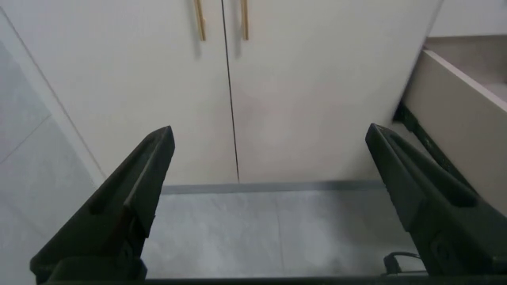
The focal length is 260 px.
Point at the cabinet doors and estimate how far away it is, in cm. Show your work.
Location: (318, 79)
Edges: (232, 90), (402, 90)
Size in the image = 402 - 232 = 170 px
Actual size ≈ 40.4 cm
Depth = focal length · actual size / size in the image = 260 · 40.4 / 170 = 61.8 cm
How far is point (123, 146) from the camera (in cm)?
67.7
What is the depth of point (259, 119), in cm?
64.8
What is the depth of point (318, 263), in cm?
74.4
